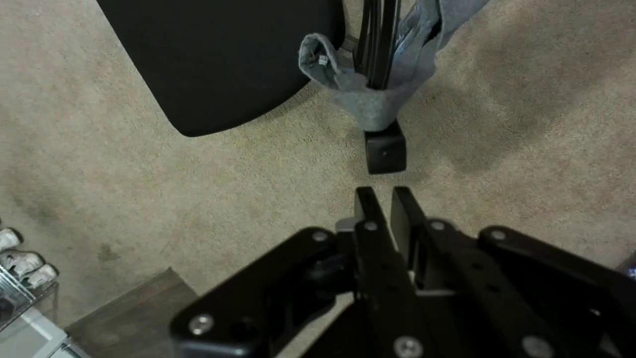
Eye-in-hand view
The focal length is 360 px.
Question: Taking depth into account, what's the distance between pixel (450, 197) and pixel (112, 315) in centimeters? Use a full sentence.
Answer: The estimated distance from pixel (112, 315) to pixel (450, 197) is 201 cm.

Question: Roughly how far is pixel (206, 281) from pixel (482, 222) in the actual scene in centimeters? Use a full sentence.
Answer: Going straight from pixel (206, 281) to pixel (482, 222) covers 127 cm.

Question: Can you tell if pixel (482, 222) is more than 60 cm away from the camera?
Answer: Yes

Question: For my depth test, please say which of pixel (112, 315) and pixel (206, 281) is the farther object. Use a full sentence.
Answer: Depth comparison of pixel (112, 315) and pixel (206, 281): the farther is pixel (112, 315).

Question: Not the pixel distance, the real one: how far is pixel (181, 176) from pixel (63, 63) in centimeters? Tell me briefly.
Answer: Straight-line distance, pixel (181, 176) to pixel (63, 63): 59 cm.

Question: What is the distance between the camera and pixel (181, 176) in centimeters? Use a full sentence.
Answer: Seen from the camera, pixel (181, 176) lies at a depth of 148 cm.

